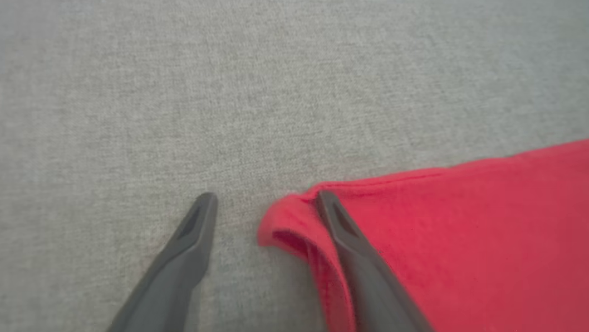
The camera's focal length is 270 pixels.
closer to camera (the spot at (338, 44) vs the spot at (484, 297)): the spot at (484, 297)
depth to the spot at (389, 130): 4.8 inches
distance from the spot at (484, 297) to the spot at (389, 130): 2.8 inches
